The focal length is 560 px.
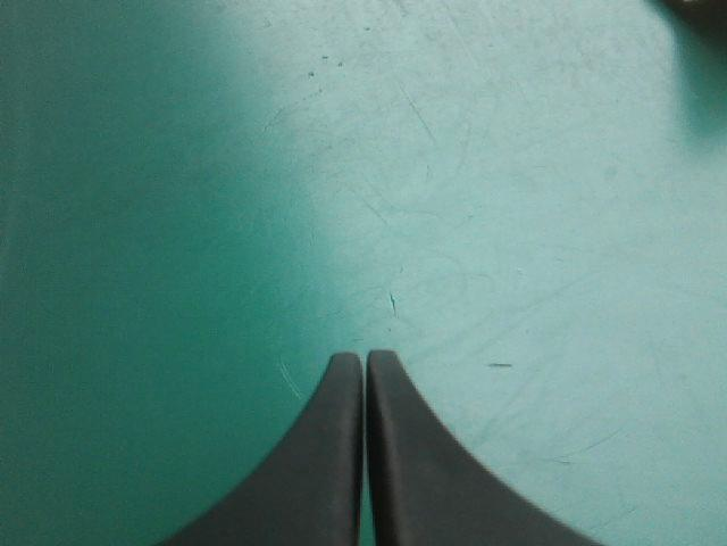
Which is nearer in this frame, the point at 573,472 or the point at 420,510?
the point at 420,510

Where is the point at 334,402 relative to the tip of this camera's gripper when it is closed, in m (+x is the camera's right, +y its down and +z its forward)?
(-0.006, -0.005, -0.027)

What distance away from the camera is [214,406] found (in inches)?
9.12

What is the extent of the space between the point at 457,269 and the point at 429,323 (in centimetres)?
2.7

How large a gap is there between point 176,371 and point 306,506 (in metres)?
0.191

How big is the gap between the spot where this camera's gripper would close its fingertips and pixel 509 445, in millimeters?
114

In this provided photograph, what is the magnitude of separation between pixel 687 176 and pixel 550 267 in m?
0.073

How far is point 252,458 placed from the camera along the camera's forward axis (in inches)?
8.71

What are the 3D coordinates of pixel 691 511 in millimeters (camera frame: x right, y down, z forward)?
(114, 91, 194)

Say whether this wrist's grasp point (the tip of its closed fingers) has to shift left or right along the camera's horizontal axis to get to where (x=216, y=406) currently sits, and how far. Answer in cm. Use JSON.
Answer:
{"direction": "left", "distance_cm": 6.0}

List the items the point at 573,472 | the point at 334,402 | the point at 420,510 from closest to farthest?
the point at 420,510 → the point at 334,402 → the point at 573,472

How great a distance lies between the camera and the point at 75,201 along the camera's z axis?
28.5 cm

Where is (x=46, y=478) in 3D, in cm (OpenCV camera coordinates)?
(-12.6, 9.4, 22.9)

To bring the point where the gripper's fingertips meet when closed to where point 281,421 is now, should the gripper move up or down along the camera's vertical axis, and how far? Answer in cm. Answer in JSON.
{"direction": "down", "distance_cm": 3.9}

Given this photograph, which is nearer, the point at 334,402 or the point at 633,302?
the point at 334,402

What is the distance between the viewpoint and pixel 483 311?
23.3 cm

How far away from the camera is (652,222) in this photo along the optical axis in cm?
23.9

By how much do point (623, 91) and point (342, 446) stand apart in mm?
248

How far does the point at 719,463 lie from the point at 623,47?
0.624 feet

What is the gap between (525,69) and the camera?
28.1 cm

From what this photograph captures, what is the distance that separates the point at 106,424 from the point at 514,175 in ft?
0.677

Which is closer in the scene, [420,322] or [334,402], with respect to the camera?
[334,402]

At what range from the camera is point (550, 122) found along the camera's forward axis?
26.7 cm

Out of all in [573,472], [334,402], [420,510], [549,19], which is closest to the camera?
[420,510]

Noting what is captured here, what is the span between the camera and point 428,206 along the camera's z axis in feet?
0.844

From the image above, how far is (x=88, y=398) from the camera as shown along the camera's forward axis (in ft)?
0.789

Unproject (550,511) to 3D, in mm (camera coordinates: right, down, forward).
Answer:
(67, 94, 200)
